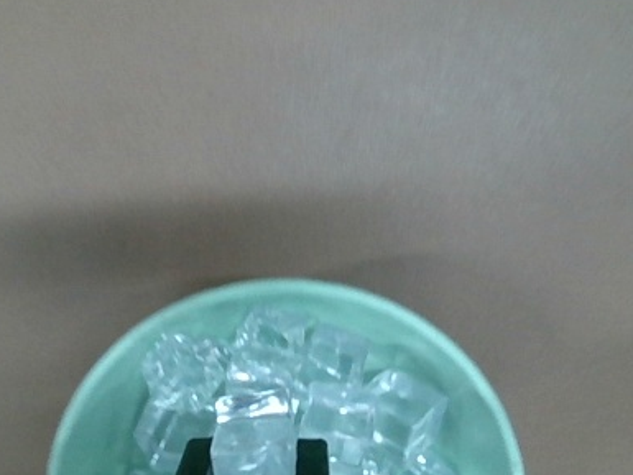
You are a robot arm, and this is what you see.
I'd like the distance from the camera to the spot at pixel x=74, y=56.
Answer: About 214 millimeters.
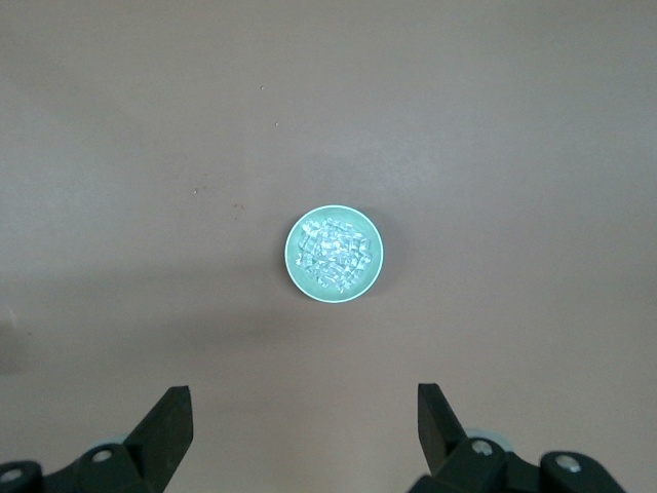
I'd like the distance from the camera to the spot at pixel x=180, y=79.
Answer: About 568 millimeters.
